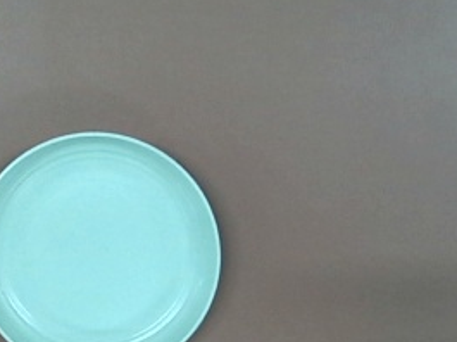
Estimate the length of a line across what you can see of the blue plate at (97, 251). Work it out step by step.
Actual span ≈ 20.0 cm
Edges: (9, 341), (182, 167)
Apparent span = sqrt((182 - 9)^2 + (341 - 167)^2) = 245 px
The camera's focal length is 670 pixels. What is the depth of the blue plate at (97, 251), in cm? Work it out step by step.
Depth = focal length * actual span / apparent span = 670 * 20.0 / 245 = 54.7 cm
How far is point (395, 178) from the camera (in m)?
0.545
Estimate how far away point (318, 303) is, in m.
0.567
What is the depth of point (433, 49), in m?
0.523
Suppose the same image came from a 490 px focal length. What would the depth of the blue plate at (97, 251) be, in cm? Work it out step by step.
Depth = focal length * actual span / apparent span = 490 * 20.0 / 245 = 40.0 cm
